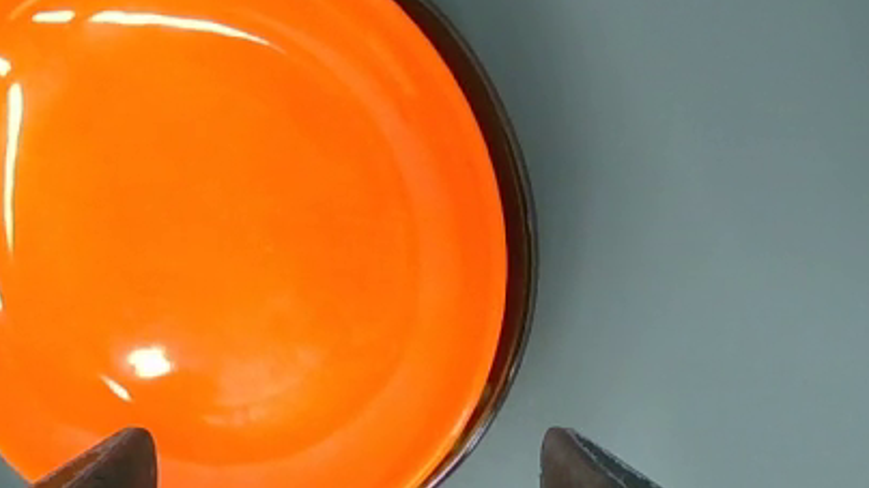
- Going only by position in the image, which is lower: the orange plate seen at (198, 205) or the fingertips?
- The fingertips.
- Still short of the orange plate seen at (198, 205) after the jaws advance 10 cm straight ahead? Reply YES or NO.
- NO.
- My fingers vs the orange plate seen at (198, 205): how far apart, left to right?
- Left: 38 mm.
